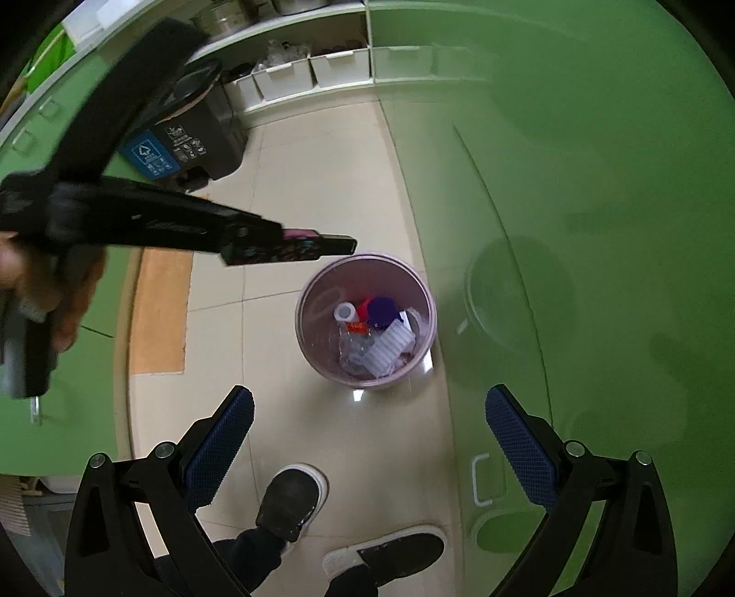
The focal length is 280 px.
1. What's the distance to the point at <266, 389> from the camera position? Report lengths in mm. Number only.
598
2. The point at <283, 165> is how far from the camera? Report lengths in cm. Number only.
79.9
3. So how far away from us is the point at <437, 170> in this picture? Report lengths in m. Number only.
0.351
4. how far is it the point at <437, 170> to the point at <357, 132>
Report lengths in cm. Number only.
63.5
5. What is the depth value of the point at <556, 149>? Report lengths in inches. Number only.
4.2
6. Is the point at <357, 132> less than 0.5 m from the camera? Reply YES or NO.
NO.
